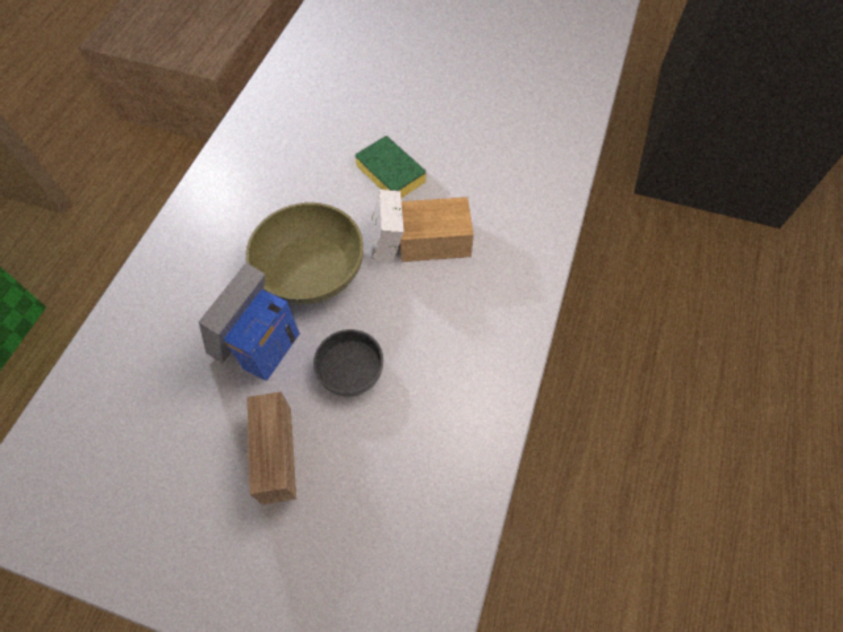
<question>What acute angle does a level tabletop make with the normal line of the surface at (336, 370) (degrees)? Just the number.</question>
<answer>90</answer>
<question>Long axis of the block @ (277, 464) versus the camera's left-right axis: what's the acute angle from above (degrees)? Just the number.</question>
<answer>81</answer>
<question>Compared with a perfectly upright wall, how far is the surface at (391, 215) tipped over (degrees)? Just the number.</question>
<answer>75</answer>
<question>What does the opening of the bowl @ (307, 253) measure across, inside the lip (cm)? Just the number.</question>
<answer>14.4</answer>
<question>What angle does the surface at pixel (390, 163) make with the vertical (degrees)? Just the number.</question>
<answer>90</answer>
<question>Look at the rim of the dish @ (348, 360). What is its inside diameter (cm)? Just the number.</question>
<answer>7.8</answer>
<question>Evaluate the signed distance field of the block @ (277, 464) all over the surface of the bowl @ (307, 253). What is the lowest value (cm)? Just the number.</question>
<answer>12.3</answer>
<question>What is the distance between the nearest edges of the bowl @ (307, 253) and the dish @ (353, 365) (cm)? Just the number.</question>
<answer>4.5</answer>
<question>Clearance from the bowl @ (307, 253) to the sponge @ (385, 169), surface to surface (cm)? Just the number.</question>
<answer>8.5</answer>
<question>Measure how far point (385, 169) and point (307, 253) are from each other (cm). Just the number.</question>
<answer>17.0</answer>
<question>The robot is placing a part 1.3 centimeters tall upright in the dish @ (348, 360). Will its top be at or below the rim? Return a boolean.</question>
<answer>True</answer>
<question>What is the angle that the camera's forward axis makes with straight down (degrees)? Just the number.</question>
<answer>29</answer>
